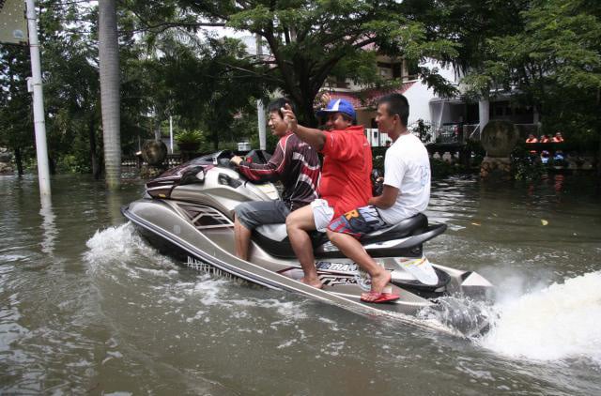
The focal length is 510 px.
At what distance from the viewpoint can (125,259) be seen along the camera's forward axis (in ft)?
18.3

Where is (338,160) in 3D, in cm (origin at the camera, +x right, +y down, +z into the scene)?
(27, -27, 372)

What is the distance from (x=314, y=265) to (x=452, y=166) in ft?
50.5

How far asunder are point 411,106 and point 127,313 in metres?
25.4

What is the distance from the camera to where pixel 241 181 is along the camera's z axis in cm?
472

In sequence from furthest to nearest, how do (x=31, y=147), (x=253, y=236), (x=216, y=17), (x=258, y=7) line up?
1. (x=31, y=147)
2. (x=216, y=17)
3. (x=258, y=7)
4. (x=253, y=236)

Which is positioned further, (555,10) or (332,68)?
(332,68)

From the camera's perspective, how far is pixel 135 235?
591cm

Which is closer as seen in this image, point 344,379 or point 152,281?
point 344,379

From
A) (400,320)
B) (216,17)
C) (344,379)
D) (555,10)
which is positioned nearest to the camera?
(344,379)

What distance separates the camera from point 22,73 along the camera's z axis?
24.5 meters

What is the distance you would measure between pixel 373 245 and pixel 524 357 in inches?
46.7

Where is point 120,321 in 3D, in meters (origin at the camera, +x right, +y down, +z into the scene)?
(-1.33, 0.91, 3.79)

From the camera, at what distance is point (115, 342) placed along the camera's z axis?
3.42 meters

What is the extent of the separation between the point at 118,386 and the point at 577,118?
13436 millimetres

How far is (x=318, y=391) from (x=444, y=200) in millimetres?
8494

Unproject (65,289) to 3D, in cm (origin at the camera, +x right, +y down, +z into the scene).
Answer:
(-210, 82, 460)

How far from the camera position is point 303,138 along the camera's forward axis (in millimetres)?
3377

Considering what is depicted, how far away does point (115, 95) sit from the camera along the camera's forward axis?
532 inches

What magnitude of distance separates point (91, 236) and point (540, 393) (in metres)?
6.13

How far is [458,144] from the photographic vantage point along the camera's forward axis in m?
19.1

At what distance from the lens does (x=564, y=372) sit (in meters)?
2.91

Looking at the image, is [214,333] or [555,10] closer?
[214,333]
